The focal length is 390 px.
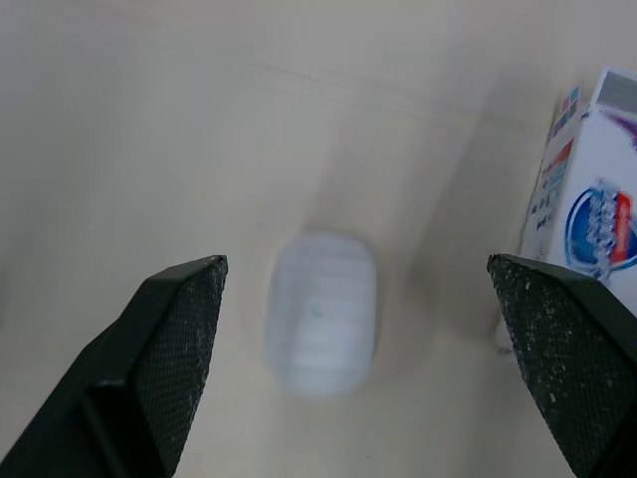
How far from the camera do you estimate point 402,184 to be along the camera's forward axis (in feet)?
0.53

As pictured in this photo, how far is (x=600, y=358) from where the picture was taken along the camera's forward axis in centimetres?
6.1

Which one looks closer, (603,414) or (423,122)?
(603,414)

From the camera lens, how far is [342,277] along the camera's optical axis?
15.0 cm

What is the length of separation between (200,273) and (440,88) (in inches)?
5.35

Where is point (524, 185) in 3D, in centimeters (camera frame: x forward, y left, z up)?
(16.2, -8.6, 2.3)

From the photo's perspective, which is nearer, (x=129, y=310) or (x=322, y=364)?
(x=129, y=310)

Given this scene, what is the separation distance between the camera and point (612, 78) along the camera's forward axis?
151 millimetres

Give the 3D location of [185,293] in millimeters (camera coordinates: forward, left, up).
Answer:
(74, 25, -10)

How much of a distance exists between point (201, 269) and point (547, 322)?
72mm

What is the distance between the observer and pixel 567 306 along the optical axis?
7.0 centimetres

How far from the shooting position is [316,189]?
16.5cm

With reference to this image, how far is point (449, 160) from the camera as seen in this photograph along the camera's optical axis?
162mm

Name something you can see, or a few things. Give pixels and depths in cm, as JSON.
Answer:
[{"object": "lid", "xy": [320, 313], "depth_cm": 14.7}, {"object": "emptied soap pack", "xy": [597, 220], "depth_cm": 13.9}]

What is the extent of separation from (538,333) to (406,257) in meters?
0.08

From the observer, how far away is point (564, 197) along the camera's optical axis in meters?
0.14

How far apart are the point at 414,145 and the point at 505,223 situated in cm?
4.9
